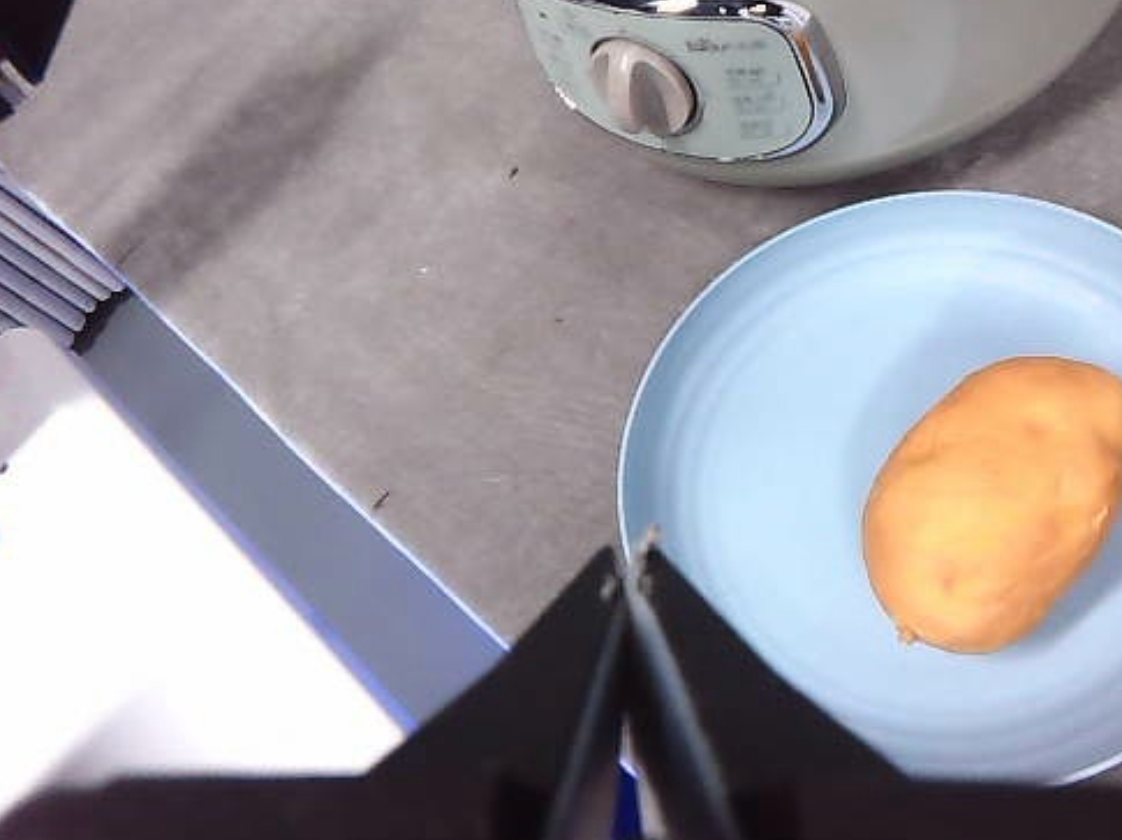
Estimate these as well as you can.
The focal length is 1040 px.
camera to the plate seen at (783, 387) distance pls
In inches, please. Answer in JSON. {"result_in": 15}
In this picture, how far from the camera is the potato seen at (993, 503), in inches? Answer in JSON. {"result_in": 11}
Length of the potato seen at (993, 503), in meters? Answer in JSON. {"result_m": 0.09}
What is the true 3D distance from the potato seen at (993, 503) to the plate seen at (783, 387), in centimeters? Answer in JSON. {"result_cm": 11}
